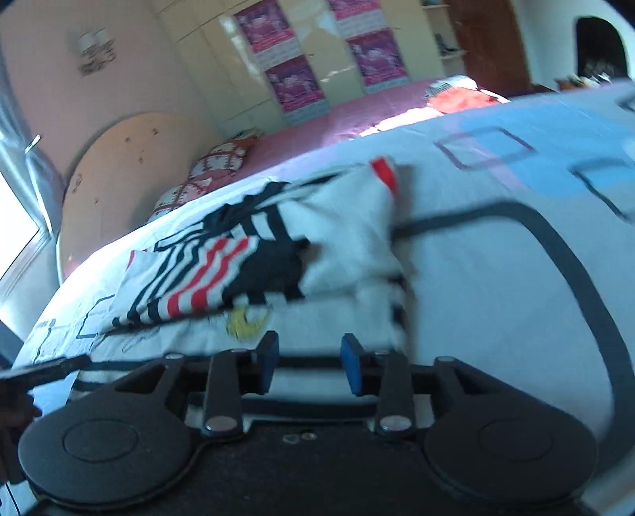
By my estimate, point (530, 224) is 20.6 centimetres from the camera.
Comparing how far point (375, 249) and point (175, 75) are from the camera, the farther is point (175, 75).
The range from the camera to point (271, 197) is 41.8 centimetres.
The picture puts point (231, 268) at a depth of 31.5 centimetres.
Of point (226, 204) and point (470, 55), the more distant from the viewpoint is point (470, 55).
